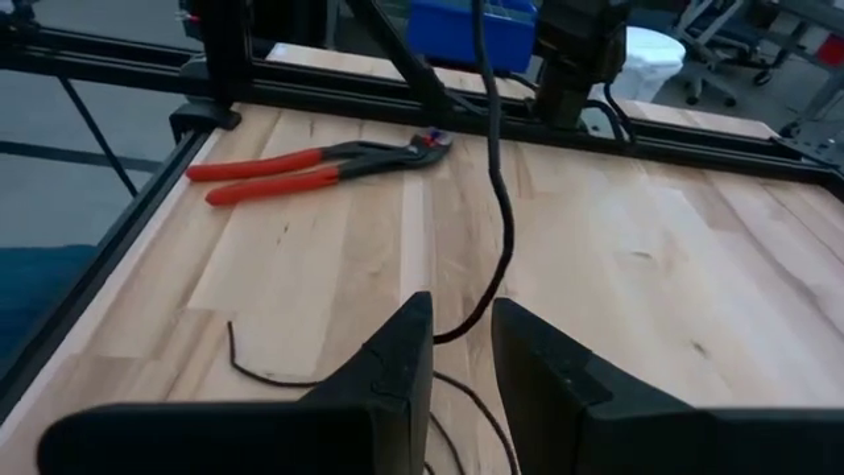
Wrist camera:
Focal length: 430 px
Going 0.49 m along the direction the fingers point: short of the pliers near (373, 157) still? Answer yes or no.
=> No.
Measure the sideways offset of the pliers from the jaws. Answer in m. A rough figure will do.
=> 0.06 left
